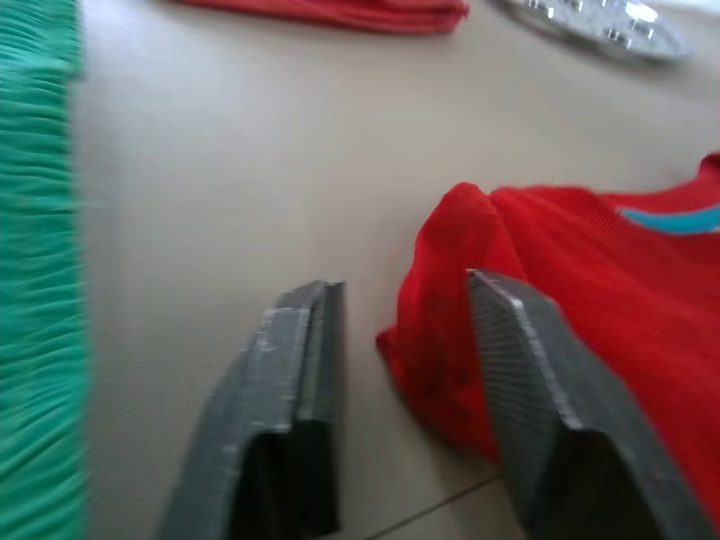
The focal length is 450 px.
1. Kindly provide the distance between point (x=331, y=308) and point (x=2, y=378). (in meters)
0.055
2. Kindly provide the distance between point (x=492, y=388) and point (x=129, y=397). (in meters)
0.067
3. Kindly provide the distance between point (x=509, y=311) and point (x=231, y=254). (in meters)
0.071
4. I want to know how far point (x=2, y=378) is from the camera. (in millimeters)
72
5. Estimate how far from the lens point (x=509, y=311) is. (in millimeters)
76
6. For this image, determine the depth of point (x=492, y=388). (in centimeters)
8.2
